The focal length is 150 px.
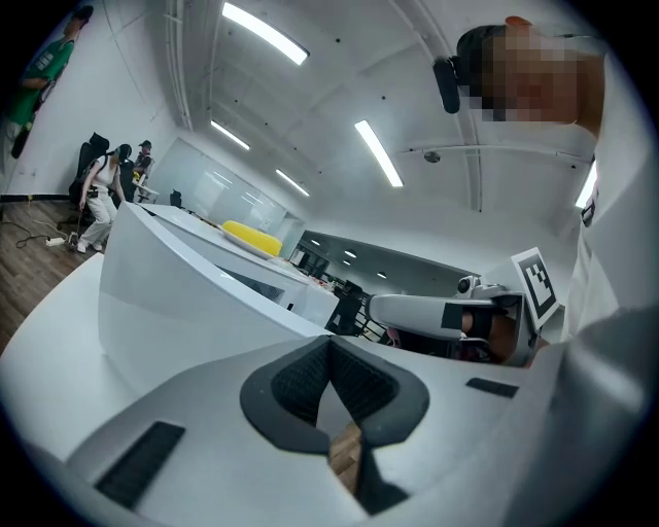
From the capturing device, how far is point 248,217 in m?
4.681

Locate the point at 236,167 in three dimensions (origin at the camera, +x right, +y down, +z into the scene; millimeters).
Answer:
(-2894, -2944, 4037)

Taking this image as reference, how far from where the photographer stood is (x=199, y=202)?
3674 mm

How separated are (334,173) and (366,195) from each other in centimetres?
115.8

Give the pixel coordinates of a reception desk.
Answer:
(185, 293)

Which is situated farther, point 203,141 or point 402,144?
point 203,141

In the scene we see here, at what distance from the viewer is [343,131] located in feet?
8.739

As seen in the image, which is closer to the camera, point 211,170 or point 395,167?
point 395,167

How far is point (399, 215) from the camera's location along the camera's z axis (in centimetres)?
344.7

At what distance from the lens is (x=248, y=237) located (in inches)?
13.43

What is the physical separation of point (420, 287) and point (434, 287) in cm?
53.5

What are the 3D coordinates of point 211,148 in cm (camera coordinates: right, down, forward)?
(-355.2, -341.5, 344.6)

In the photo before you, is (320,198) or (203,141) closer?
(203,141)

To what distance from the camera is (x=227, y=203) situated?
418.5 cm

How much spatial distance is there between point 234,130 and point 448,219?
6148 millimetres

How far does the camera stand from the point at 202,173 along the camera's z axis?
138.63 inches

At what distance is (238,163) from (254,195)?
117.0 centimetres

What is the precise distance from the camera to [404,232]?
10.640 feet
